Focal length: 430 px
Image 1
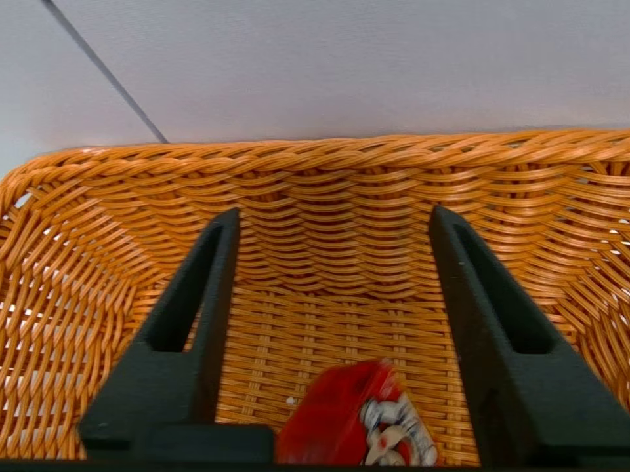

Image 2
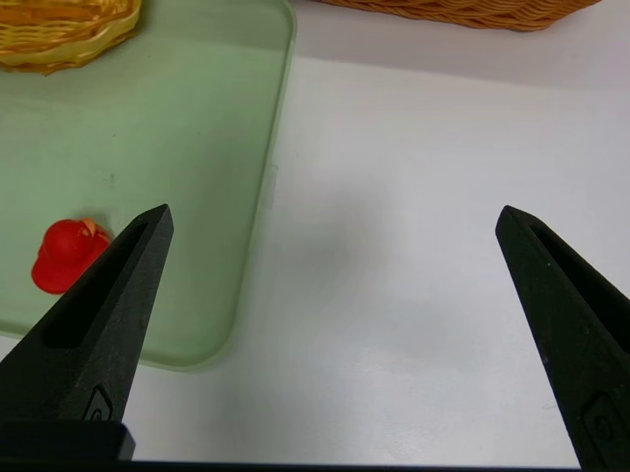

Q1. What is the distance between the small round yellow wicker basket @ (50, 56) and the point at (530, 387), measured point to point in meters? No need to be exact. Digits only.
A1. 0.37

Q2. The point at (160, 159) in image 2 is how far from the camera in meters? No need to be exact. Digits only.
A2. 0.29

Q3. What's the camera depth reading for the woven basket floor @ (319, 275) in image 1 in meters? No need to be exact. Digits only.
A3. 0.21

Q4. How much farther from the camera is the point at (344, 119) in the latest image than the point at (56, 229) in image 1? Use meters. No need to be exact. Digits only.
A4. 0.09

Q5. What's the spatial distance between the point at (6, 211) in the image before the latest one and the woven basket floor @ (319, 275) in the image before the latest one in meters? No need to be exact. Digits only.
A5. 0.15

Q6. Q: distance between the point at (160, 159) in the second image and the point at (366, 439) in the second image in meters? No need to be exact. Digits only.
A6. 0.22

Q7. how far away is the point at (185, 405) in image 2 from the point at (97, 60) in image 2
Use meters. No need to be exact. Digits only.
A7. 0.25

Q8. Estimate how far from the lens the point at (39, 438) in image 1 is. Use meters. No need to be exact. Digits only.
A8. 0.19

